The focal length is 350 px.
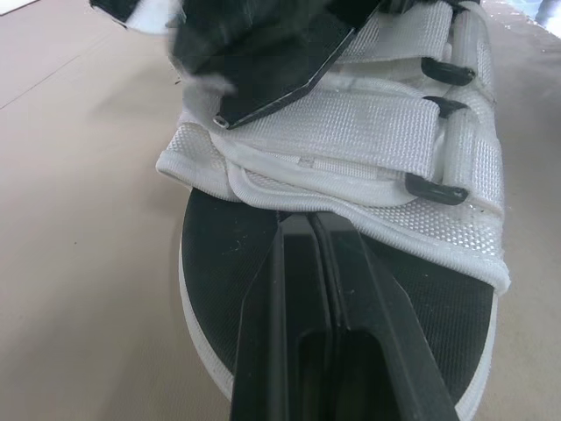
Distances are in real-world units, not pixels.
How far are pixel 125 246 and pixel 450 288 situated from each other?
10.5cm

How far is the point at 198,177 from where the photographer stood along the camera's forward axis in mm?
116

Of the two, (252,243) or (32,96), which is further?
(32,96)

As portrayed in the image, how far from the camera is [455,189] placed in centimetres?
9.0

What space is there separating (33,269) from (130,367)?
2.19 inches

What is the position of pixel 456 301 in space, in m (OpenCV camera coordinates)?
(0.044, 0.023, 0.088)

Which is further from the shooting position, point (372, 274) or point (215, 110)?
point (215, 110)

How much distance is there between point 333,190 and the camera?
10.0cm

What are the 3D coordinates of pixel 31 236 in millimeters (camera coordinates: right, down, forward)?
(-95, 10, 129)

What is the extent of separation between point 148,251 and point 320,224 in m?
0.067

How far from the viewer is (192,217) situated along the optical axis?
0.111 meters

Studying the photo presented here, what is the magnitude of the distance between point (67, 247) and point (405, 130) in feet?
0.396

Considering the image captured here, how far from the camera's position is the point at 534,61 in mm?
230

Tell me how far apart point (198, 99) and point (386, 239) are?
0.071m

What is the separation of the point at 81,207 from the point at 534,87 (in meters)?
0.249

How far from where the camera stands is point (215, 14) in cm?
9.0

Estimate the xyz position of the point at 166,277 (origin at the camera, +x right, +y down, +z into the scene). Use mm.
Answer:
(-38, 22, 112)

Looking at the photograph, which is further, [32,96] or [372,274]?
[32,96]

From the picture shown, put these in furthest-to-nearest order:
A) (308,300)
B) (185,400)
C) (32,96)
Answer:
(32,96) → (185,400) → (308,300)

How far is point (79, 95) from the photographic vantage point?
215 millimetres

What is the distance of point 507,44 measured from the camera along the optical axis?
25.2 centimetres

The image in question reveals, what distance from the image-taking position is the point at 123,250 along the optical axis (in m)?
0.121

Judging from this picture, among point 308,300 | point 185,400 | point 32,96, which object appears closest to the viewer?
point 308,300
